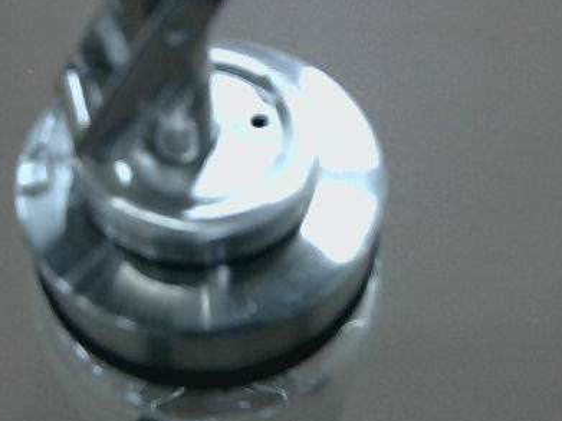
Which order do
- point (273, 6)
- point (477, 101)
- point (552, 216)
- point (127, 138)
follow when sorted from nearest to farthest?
point (127, 138) < point (552, 216) < point (477, 101) < point (273, 6)

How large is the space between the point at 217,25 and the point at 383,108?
0.328 ft

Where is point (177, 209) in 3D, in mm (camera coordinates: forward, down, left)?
(78, 0, 12)

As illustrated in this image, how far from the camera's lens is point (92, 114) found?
0.074m

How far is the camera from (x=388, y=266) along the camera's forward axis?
27.6cm

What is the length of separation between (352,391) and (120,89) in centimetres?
19.6

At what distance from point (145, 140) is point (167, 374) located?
3.1cm

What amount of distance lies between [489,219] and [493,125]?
5.6cm

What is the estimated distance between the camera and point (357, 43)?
0.350 metres

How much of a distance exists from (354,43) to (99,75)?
0.954ft

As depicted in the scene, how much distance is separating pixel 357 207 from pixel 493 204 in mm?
224

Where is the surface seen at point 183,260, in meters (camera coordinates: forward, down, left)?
(0.080, 0.006, 0.012)

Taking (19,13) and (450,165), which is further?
(19,13)

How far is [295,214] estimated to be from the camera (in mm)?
83

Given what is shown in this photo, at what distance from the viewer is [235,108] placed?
87 mm

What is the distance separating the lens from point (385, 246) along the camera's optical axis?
0.922 ft

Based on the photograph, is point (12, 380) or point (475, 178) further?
point (475, 178)

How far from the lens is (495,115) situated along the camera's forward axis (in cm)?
32.8

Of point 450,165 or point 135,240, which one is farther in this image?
point 450,165

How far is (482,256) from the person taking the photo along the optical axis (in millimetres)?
282

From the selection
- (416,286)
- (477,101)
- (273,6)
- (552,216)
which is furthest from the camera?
(273,6)

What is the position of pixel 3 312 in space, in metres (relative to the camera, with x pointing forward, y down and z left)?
(0.252, 0.039, 0.106)

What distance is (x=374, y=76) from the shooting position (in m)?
0.337
